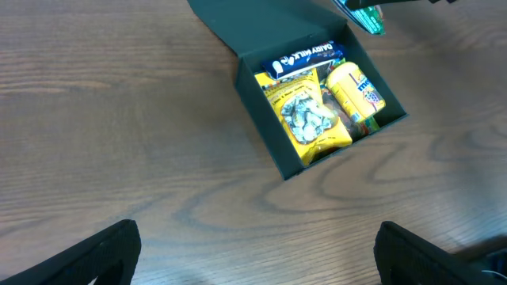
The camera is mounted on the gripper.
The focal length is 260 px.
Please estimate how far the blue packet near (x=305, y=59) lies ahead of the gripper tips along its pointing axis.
14.2 in
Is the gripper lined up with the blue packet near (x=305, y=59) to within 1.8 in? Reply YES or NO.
NO
